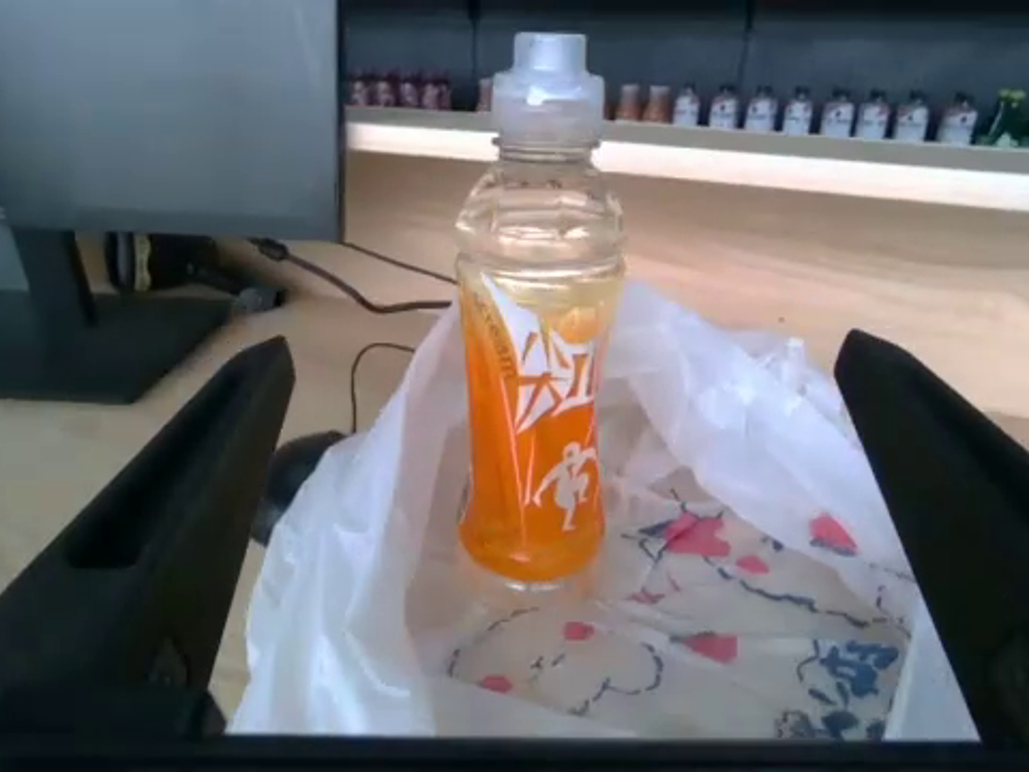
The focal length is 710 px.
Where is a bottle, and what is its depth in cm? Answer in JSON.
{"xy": [537, 226], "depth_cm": 24.4}
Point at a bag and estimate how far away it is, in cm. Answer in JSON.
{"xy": [727, 635], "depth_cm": 30.4}
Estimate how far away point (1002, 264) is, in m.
0.459
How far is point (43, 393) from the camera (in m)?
0.481
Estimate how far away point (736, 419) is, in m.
0.378
